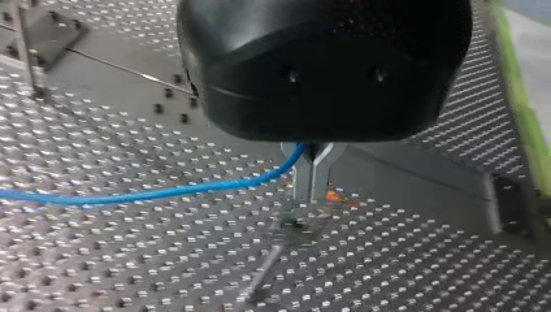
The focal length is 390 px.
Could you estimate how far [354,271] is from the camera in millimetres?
403

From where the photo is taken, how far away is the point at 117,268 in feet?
1.100

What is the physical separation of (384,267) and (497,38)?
684mm

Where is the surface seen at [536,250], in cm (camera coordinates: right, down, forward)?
(32.4, 10.4, 50.1)

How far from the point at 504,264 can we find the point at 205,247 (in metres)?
0.353

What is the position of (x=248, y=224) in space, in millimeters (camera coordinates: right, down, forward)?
(-31, 57, 399)

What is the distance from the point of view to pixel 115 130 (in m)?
0.420

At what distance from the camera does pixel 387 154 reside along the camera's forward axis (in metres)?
0.528

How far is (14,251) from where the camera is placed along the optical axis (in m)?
0.319

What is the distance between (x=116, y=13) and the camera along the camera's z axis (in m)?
0.538

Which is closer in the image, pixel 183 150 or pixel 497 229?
pixel 183 150

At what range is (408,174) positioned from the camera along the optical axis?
20.31 inches

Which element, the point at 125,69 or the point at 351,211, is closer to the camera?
the point at 351,211

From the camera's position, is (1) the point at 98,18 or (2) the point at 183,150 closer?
(2) the point at 183,150

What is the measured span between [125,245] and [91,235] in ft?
0.096

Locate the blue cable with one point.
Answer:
[161, 193]

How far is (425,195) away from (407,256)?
0.102 m

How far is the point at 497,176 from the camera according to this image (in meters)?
0.561
